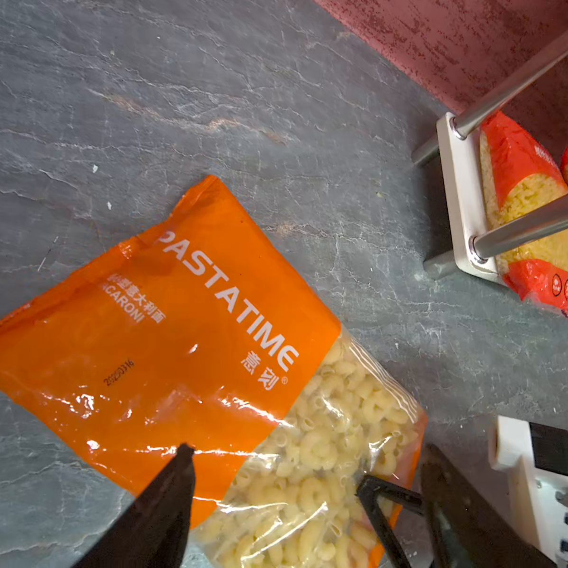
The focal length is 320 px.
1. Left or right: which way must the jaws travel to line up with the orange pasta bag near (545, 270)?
right
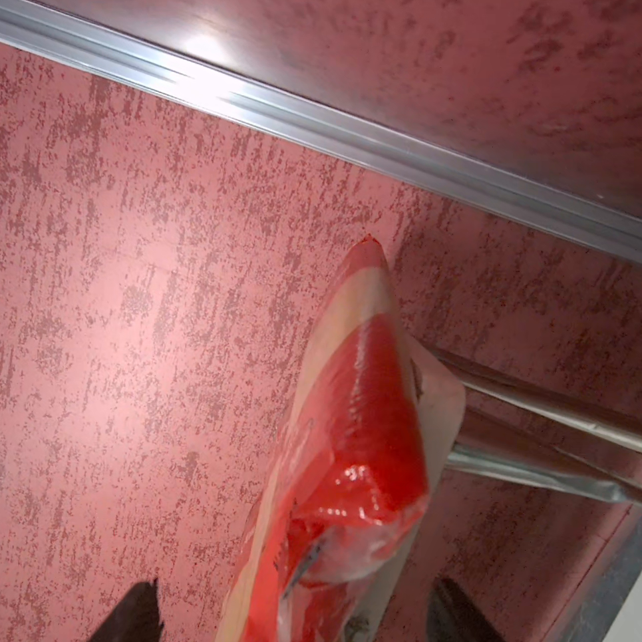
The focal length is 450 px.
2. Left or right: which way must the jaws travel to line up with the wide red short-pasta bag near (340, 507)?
right
